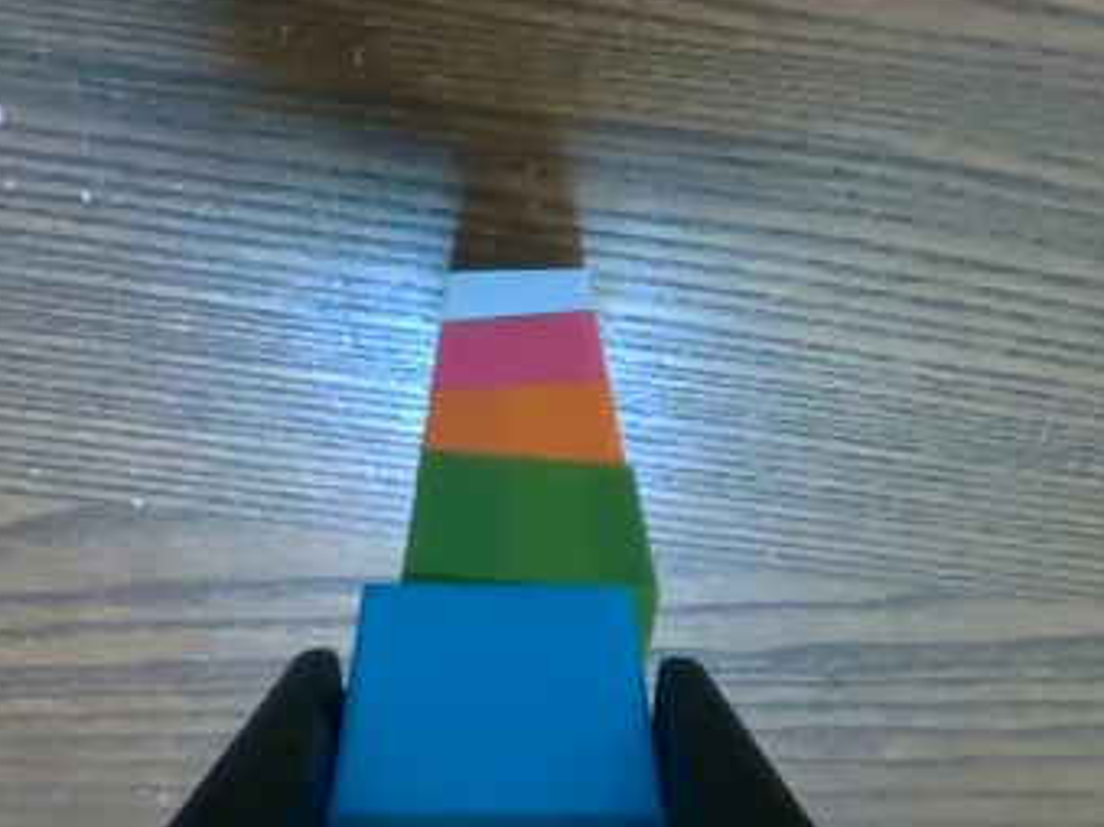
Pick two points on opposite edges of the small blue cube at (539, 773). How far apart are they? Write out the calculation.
True size ~ 2.4 cm
Edge pixels: (337, 773), (656, 773)
Apparent size = 656 - 337 = 319 px
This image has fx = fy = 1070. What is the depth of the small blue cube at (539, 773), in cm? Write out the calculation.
Distance = focal length * true size / apparent size = 1070 * 2.4 / 319 = 8.1 cm
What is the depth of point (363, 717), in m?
0.084
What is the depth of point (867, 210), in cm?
19.6
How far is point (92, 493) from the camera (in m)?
0.221
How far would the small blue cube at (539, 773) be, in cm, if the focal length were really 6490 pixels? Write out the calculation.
Distance = focal length * true size / apparent size = 6490 * 2.4 / 319 = 48.8 cm
